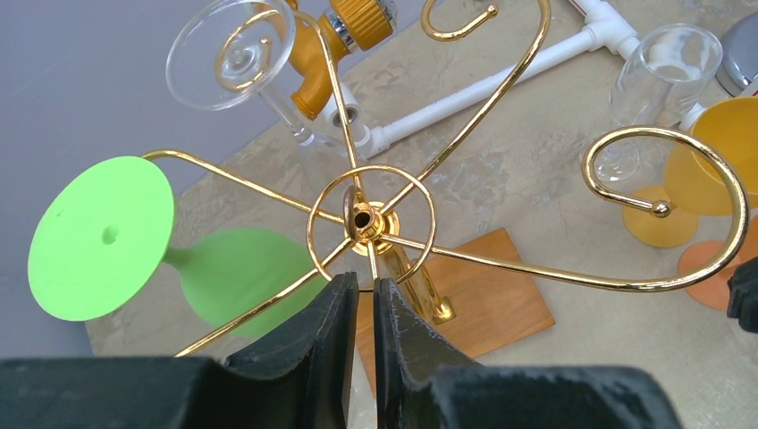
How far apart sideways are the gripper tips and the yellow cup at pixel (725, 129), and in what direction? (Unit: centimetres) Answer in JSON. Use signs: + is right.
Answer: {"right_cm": 29.2}
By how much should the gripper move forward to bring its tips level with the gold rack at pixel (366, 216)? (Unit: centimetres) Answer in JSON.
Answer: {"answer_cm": 2.7}
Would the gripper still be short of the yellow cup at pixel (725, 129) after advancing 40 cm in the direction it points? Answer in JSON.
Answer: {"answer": false}
